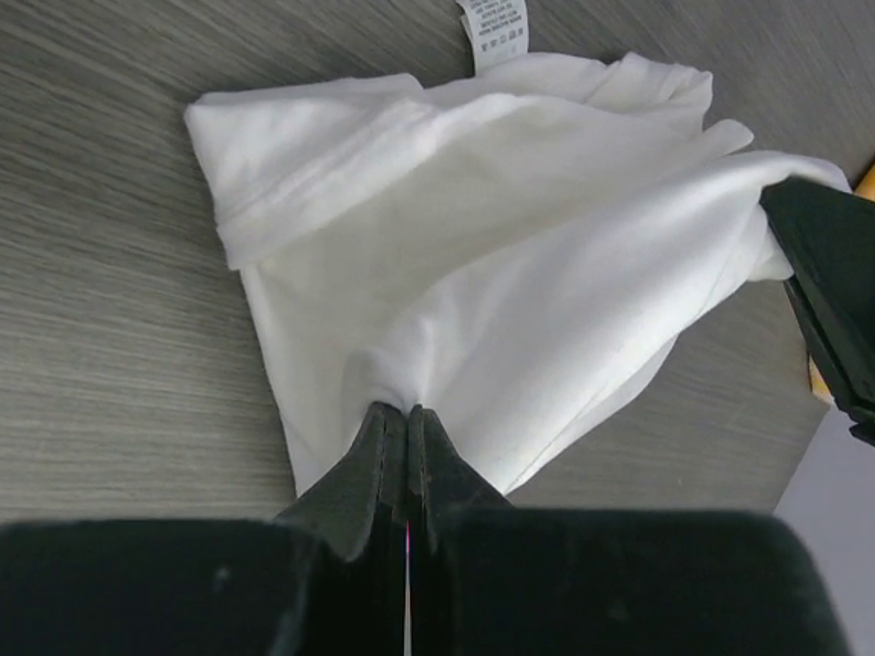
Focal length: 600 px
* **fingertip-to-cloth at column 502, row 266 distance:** 5.3 cm
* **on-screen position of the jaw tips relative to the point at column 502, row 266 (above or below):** below
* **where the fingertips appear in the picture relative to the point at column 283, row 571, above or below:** above
